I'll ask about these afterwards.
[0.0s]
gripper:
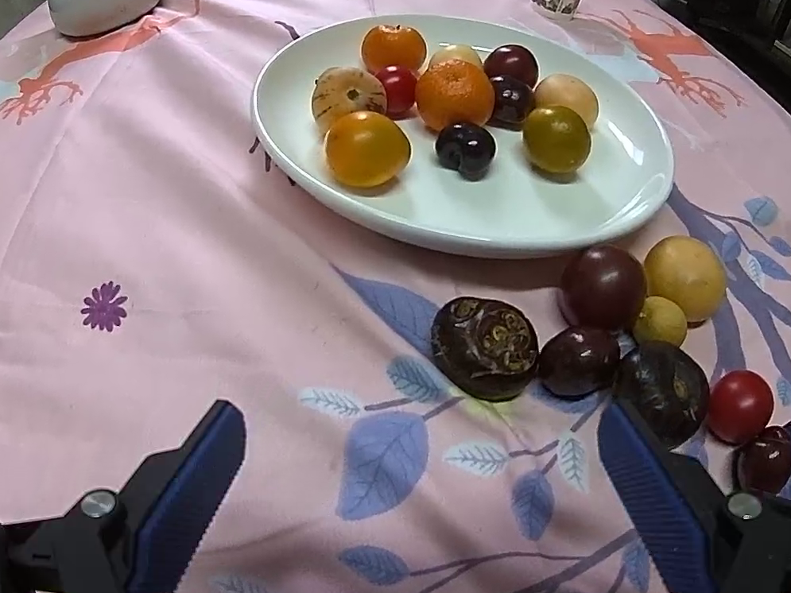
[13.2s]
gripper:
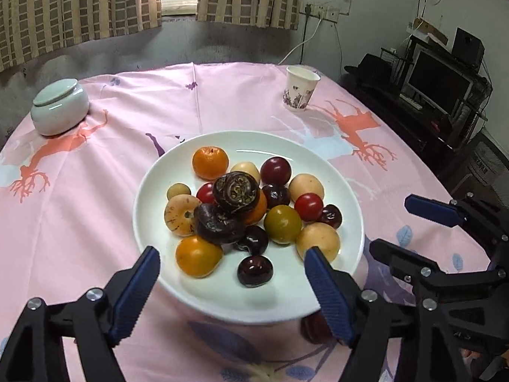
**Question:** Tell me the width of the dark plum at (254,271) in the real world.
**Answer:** about 33 millimeters

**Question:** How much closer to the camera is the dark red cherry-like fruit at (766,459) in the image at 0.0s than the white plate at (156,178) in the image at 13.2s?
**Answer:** 111 millimeters

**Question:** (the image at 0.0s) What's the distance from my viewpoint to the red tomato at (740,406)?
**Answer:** about 165 millimeters

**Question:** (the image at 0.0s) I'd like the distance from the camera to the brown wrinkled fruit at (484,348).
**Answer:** about 178 millimeters

